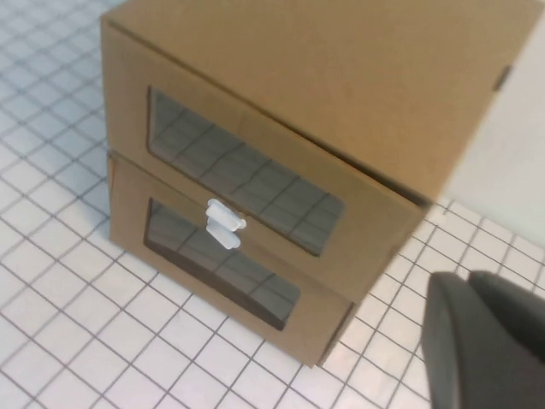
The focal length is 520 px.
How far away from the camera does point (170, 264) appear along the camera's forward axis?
0.575 m

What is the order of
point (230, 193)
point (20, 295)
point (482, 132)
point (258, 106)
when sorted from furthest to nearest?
point (482, 132), point (20, 295), point (230, 193), point (258, 106)

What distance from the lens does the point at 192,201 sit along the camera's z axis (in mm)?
482

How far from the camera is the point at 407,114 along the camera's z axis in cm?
38.2

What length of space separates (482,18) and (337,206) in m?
0.246

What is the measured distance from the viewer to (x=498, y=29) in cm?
47.7

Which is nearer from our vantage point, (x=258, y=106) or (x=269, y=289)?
(x=258, y=106)

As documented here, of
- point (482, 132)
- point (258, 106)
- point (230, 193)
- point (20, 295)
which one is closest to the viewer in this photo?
point (258, 106)

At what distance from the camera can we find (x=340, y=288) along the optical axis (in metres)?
0.437

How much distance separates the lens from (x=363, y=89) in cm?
39.2

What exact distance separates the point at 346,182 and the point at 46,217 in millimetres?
416

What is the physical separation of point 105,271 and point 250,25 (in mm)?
329

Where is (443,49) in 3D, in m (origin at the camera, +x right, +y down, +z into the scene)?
(0.144, -0.131, 0.443)

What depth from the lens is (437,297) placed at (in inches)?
4.08

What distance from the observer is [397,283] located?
650mm

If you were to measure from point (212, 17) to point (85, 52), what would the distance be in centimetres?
47.9

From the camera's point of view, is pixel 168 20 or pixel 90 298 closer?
pixel 168 20

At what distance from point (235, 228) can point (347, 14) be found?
209 mm

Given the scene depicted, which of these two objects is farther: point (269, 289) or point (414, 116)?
point (269, 289)

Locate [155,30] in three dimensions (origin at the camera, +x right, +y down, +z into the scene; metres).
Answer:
(-0.088, -0.131, 0.391)

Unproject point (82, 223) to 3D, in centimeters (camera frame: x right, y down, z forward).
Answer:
(-22.9, 2.3, 62.3)

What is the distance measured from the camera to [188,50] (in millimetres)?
384

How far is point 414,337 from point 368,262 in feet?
0.834
